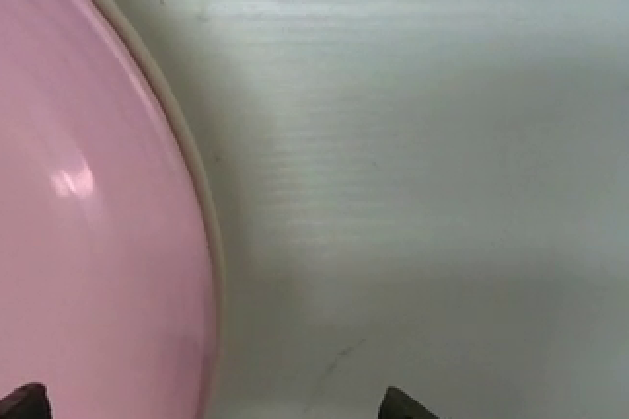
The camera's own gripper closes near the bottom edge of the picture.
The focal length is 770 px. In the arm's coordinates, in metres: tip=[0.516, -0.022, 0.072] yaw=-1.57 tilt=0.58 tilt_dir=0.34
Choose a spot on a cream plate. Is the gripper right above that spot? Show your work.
Cream plate: at (217, 279)
Going straight down, the gripper lands at: (269, 307)
Error right in the picture ≈ -0.010 m
Error up in the picture ≈ 0.011 m
Picture right, in the arm's axes = (cos(yaw), sin(yaw)) = (cos(-1.57), sin(-1.57)) = (0.001, -1.000)
Picture up, in the arm's axes = (-sin(yaw), cos(yaw)) = (1.000, 0.001)
Move = error right × picture right + error up × picture up = -0.010 × (0.001, -1.000) + 0.011 × (1.000, 0.001) = (0.011, 0.010) m
Goal = tip + move = (0.516, -0.022) + (0.011, 0.010) = (0.527, -0.012) m
Length of the move = √(0.011² + 0.010²) = 0.015 m
Lined up (within 0.02 m)? 0.015 < 0.02, so yes
